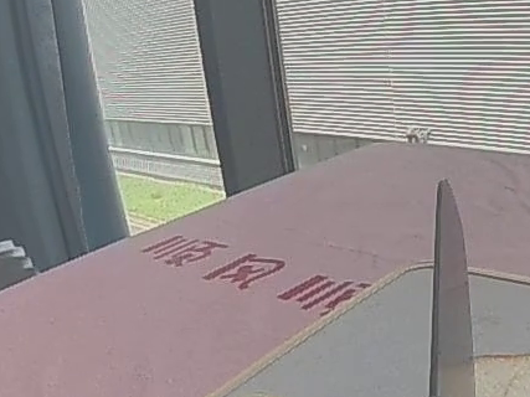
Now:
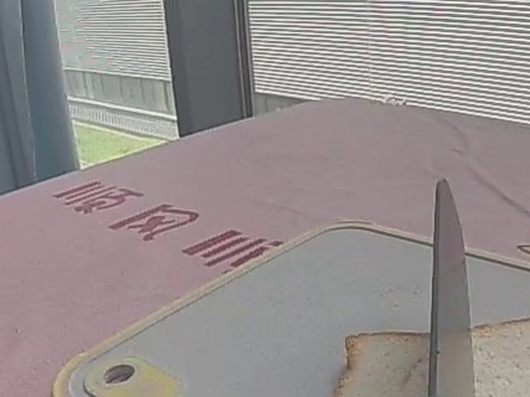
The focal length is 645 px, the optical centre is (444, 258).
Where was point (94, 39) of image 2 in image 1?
[132, 88]
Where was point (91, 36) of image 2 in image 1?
[128, 85]
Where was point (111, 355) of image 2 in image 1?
[239, 392]
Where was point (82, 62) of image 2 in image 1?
[121, 112]
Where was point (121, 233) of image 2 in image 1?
[215, 283]
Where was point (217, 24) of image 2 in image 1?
[254, 72]
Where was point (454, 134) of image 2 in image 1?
[504, 172]
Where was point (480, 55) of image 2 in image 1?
[512, 88]
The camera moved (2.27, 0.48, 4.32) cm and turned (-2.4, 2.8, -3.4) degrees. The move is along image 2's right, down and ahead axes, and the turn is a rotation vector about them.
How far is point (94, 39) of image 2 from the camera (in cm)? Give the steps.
In image 1: (132, 88)
Lens distortion: too large to triangulate
Estimated depth ≈ 183.4 cm
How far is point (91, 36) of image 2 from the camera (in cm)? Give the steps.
In image 1: (128, 85)
Lens distortion: too large to triangulate
Estimated depth ≈ 184.4 cm
